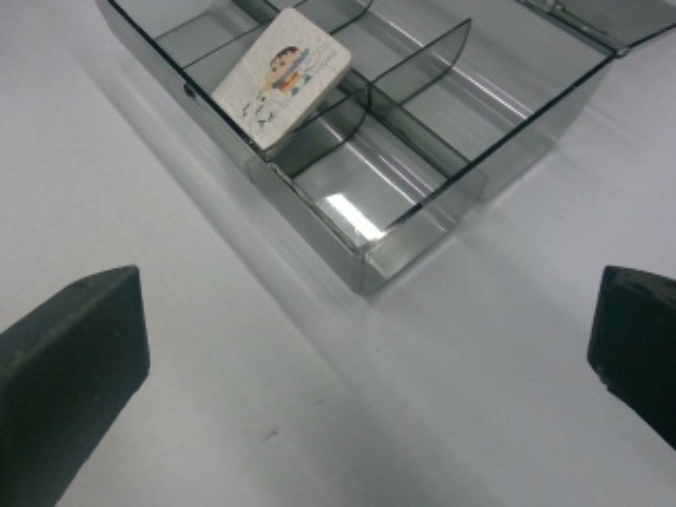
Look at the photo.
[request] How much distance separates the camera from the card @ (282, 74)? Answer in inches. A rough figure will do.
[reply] roughly 7 inches
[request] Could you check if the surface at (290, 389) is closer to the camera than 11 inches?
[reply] yes
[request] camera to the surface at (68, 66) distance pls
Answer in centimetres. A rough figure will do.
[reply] roughly 23 centimetres
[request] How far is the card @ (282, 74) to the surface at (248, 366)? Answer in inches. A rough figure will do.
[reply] roughly 4 inches
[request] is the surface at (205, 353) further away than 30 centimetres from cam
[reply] no
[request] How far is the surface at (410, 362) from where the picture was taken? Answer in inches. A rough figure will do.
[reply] roughly 6 inches
